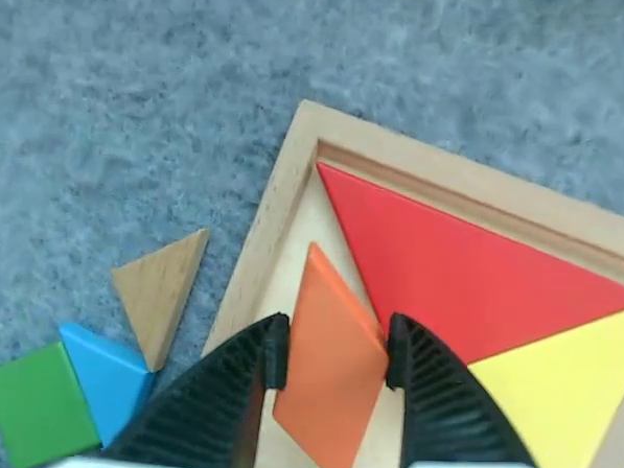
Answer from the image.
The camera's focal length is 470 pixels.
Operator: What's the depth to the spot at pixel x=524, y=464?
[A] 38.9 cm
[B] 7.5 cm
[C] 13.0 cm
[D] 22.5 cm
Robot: [B] 7.5 cm
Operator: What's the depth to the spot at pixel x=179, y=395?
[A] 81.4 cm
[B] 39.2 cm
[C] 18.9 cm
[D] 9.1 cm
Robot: [D] 9.1 cm
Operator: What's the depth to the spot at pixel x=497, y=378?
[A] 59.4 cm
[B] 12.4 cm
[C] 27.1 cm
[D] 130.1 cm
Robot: [B] 12.4 cm
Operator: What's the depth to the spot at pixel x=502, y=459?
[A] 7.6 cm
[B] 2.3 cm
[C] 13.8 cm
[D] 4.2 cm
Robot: [A] 7.6 cm
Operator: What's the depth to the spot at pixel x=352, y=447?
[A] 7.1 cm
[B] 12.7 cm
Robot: [B] 12.7 cm
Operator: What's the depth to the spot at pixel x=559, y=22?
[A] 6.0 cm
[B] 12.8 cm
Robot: [B] 12.8 cm
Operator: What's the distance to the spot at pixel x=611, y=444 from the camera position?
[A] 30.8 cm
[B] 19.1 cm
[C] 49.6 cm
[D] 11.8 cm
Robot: [D] 11.8 cm
